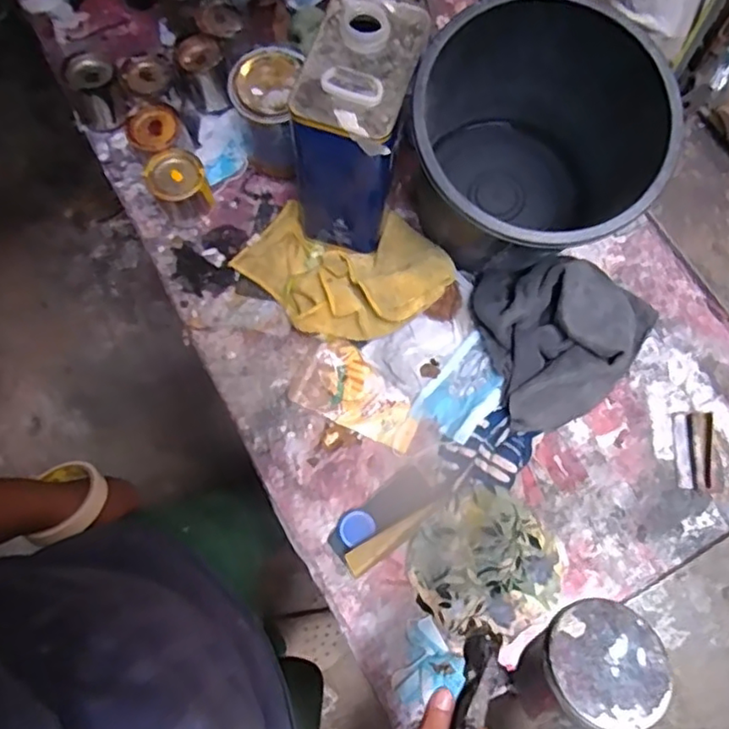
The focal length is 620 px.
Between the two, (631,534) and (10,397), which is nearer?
(631,534)

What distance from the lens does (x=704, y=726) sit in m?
1.285

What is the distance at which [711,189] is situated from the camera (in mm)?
1650

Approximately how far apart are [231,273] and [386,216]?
21.8cm

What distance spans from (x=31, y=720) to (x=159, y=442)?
1239 millimetres

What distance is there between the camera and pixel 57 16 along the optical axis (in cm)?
92.3

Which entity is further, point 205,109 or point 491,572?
point 205,109

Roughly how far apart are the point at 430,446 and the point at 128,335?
1.043 m

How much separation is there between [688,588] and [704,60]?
1306 millimetres

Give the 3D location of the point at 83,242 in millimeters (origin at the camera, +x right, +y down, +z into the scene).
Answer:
(-738, -321, 1625)

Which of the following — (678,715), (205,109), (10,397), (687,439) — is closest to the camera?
(687,439)

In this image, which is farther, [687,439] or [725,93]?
[725,93]

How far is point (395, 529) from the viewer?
0.685m

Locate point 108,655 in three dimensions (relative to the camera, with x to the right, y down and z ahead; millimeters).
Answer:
(-138, 157, 334)

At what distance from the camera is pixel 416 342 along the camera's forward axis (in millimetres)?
774

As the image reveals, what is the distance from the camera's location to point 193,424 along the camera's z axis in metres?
1.464

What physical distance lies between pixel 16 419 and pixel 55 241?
47.7cm

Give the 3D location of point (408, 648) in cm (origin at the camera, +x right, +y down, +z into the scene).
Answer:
(4.8, 31.6, 68.8)

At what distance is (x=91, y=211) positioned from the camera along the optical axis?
1.621 metres

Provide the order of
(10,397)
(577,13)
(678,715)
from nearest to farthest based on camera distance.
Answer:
(577,13) → (678,715) → (10,397)

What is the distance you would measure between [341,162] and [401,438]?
352mm

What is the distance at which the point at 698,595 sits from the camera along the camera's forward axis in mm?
1387

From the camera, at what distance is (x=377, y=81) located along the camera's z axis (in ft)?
1.951
